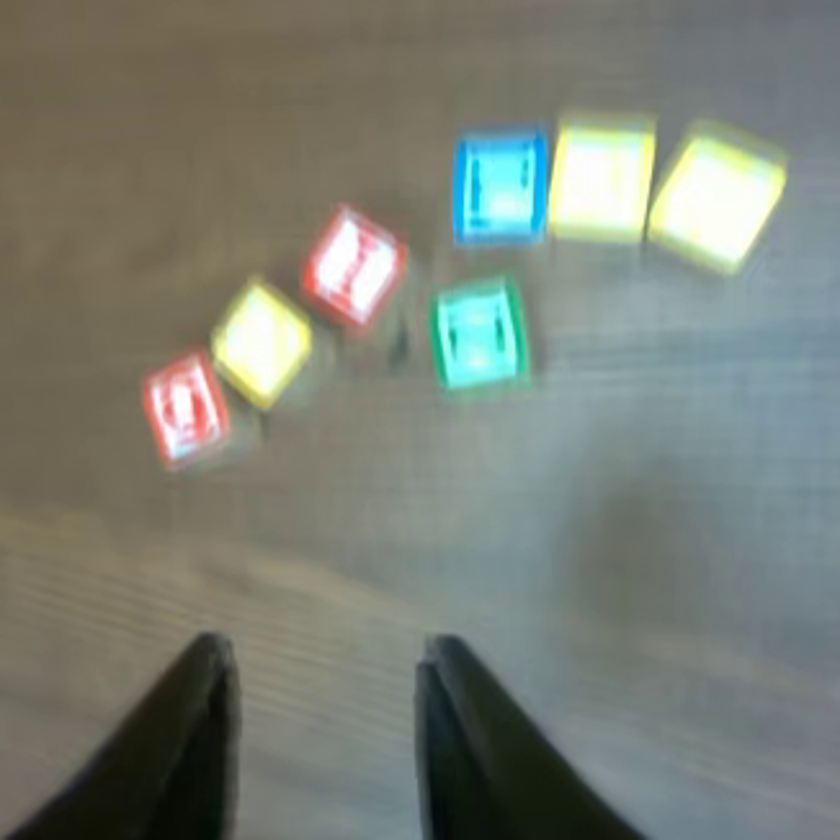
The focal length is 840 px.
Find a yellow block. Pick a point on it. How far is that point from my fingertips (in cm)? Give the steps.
Where the fingertips would meet: at (320, 678), depth: about 9.5 cm
Yellow block: at (727, 179), depth: about 24.5 cm
Forward = object depth - fingertip depth = 24.5 - 9.5 = 15.0 cm
Right of the fingertips: about 12.0 cm
Down from the fingertips: about -9.2 cm
Distance = sqrt(forward^2 + right^2 + down^2) = sqrt(15.0^2 + 12.0^2 + (-9.2)^2) = 21.3 cm
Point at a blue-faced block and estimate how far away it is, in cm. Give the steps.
Location: (498, 158)
Opposite edges: (457, 186), (547, 186)
Size in pixels = 547 - 457 = 90 px
Real size: about 2.9 cm
Distance from the camera = focal length * real size / size in pixels = 840 * 2.9 / 90 = 27.1 cm
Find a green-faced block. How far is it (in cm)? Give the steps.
Location: (480, 346)
Opposite edges: (470, 285), (487, 384)
Size in pixels = sqrt((487 - 470)^2 + (384 - 285)^2) = 100 px
Real size: about 3.2 cm
Distance from the camera = focal length * real size / size in pixels = 840 * 3.2 / 100 = 26.9 cm
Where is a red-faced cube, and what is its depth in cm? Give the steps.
Location: (356, 264)
Opposite edges: (325, 311), (381, 227)
Size in pixels = sqrt((381 - 325)^2 + (311 - 227)^2) = 101 px
Real size: about 3.4 cm
Distance from the camera = focal length * real size / size in pixels = 840 * 3.4 / 101 = 28.3 cm
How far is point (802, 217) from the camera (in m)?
0.265
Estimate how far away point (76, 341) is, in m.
0.362
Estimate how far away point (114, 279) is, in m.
0.358
